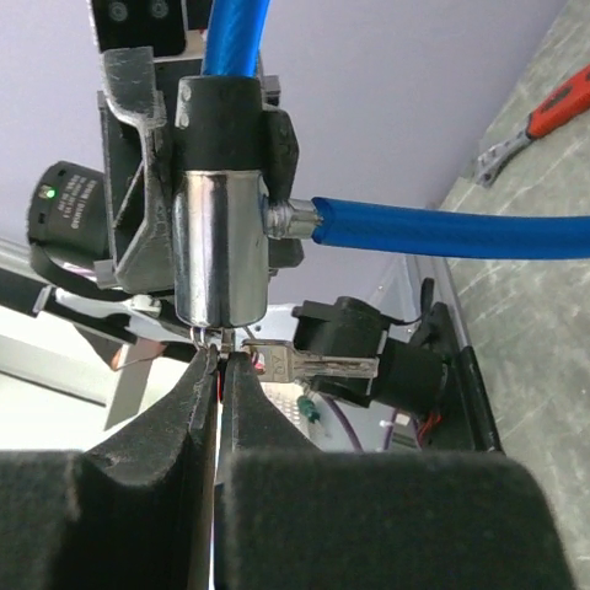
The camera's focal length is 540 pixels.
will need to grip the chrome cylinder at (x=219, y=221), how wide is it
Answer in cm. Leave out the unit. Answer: 2
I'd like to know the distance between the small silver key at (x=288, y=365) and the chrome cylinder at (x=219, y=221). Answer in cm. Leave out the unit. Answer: 35
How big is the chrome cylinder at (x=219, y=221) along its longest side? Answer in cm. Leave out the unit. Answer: 4
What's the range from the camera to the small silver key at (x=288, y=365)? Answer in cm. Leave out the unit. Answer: 46
